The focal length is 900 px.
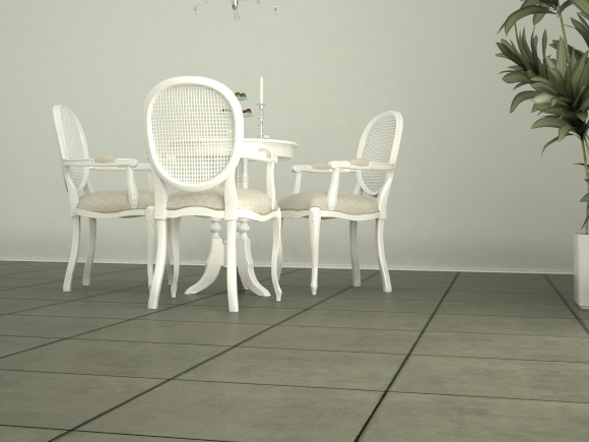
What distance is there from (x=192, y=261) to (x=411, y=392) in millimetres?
5271

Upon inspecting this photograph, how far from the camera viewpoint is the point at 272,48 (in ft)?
24.0

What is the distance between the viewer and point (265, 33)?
7.32 meters

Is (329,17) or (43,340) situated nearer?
(43,340)

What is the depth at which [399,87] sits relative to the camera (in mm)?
7092

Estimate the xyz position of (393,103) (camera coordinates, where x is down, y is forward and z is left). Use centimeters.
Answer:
(-94, 710, -79)

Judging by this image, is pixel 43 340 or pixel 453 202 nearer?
pixel 43 340

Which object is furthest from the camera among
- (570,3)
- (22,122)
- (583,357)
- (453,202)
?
(22,122)

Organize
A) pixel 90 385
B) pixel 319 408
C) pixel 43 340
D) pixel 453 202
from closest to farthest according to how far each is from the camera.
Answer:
pixel 319 408 < pixel 90 385 < pixel 43 340 < pixel 453 202

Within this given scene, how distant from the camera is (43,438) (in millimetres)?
1826

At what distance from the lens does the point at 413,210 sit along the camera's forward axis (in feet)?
23.2

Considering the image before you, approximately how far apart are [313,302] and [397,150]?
113 centimetres

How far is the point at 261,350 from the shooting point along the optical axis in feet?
9.82

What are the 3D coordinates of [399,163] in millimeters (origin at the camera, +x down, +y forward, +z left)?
(-459, 7097, -830)

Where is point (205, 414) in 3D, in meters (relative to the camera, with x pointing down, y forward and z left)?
(0.43, 2.06, 0.20)

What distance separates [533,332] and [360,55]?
13.4 ft

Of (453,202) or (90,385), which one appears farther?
(453,202)

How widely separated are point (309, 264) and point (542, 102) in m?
3.26

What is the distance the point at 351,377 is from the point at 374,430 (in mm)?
595

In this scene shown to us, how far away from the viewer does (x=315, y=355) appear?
9.53ft

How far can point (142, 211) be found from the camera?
16.1 ft

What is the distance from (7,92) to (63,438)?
21.5ft

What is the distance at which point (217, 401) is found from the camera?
7.19ft
